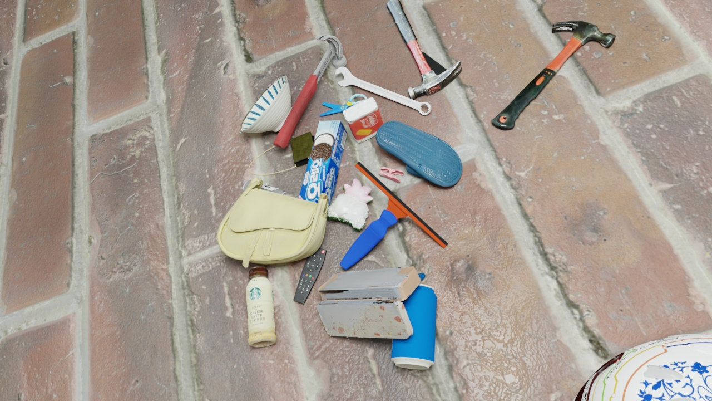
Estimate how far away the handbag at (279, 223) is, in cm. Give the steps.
Edge pixels: (220, 223), (326, 222)
Real span across the line of sight ≈ 22.7 cm
Span in pixels = √((326 - 220)² + (223 - 222)²) = 106 px
Focal length ≈ 510 px
Distance from the camera = focal length × real span / span in pixels = 510 × 22.7 / 106 = 109.2 cm
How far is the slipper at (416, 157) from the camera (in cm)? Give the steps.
Edge pixels: (375, 135), (462, 171)
Real span across the line of sight ≈ 20.7 cm
Span in pixels = √((462 - 375)² + (171 - 135)²) = 94 px
Distance from the camera = focal length × real span / span in pixels = 510 × 20.7 / 94 = 112.3 cm
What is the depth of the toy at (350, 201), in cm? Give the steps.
Edge pixels: (357, 178), (338, 220)
Real span across the line of sight ≈ 10.0 cm
Span in pixels = √((357 - 338)² + (220 - 178)²) = 46 px
Distance from the camera = focal length × real span / span in pixels = 510 × 10.0 / 46 = 110.9 cm
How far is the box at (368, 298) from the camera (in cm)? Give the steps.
Edge pixels: (318, 287), (417, 287)
Real span across the line of sight ≈ 18.7 cm
Span in pixels = 417 - 318 = 99 px
Distance from the camera = focal length × real span / span in pixels = 510 × 18.7 / 99 = 96.3 cm
